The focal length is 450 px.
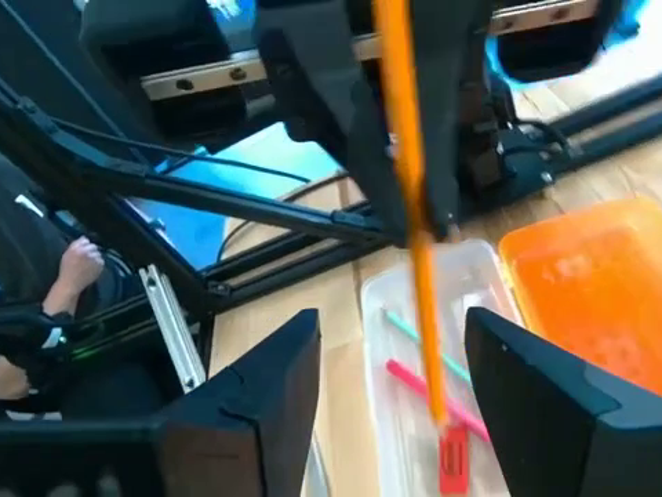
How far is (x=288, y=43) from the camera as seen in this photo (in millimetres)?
132

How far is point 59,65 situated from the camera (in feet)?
7.037

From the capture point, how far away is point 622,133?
44.0cm

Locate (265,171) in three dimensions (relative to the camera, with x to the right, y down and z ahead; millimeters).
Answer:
(-99, -117, 687)

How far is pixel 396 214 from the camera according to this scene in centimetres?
12.7

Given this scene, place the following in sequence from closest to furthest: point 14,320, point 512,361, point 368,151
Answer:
point 512,361 < point 368,151 < point 14,320

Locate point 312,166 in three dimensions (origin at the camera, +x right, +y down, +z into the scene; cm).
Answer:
(-2.6, -12.1, 66.4)

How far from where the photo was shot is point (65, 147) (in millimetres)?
393

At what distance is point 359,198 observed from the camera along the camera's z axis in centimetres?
57.7

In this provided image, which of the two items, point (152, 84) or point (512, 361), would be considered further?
point (152, 84)

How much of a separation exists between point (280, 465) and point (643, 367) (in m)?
0.336

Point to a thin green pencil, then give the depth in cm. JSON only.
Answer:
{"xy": [399, 323], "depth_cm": 42.0}

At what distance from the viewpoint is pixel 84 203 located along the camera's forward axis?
0.425 meters

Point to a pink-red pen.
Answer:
[417, 383]

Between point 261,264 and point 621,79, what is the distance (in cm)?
48.1

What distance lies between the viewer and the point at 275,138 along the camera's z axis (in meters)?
0.764

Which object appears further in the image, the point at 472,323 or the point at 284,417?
the point at 472,323

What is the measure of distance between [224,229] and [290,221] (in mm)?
227

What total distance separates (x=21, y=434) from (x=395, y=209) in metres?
0.103
